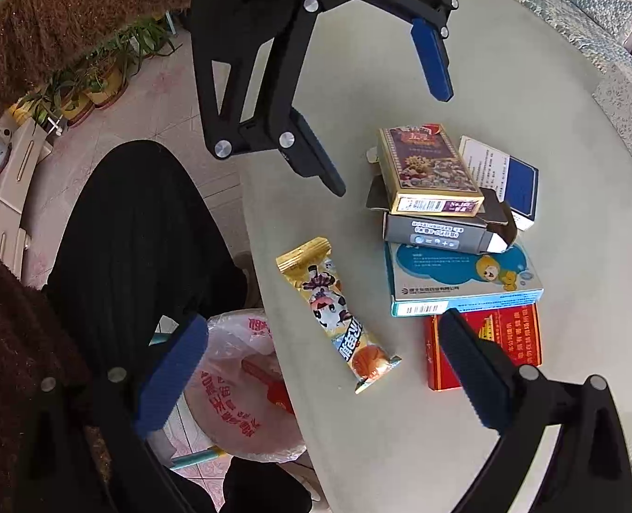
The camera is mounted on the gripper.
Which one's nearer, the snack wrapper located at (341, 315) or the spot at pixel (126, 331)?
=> snack wrapper located at (341, 315)
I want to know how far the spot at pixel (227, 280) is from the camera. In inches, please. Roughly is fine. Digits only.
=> 21
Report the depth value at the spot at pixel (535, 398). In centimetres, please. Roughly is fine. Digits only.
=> 5
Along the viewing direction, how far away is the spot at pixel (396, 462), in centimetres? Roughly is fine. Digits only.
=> 17
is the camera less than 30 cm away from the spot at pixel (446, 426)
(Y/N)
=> Y
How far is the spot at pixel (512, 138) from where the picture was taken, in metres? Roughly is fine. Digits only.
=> 0.24
